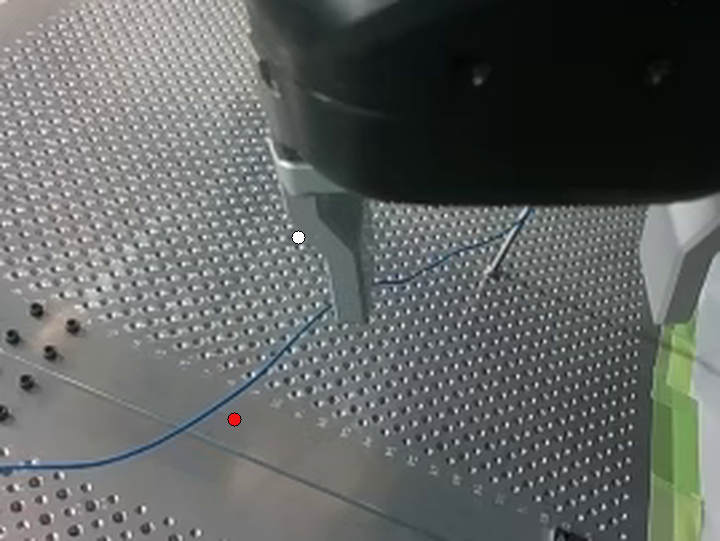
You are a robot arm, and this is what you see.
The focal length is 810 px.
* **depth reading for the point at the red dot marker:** 64.4 cm
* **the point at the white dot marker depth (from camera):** 80.3 cm
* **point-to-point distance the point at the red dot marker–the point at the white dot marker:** 22.0 cm
